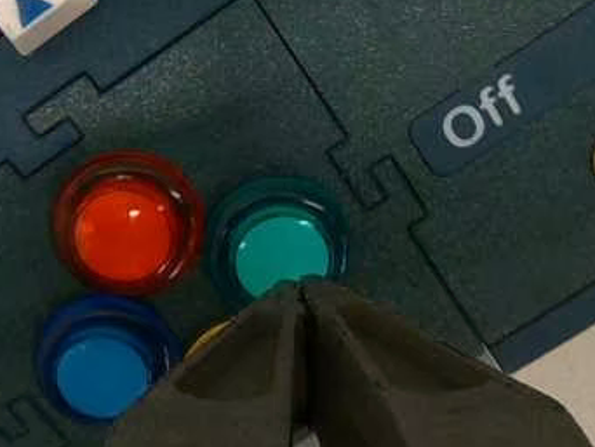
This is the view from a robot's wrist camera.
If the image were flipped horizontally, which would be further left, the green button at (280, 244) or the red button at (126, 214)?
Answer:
the green button
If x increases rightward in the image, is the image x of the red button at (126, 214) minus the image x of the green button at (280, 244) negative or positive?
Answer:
negative
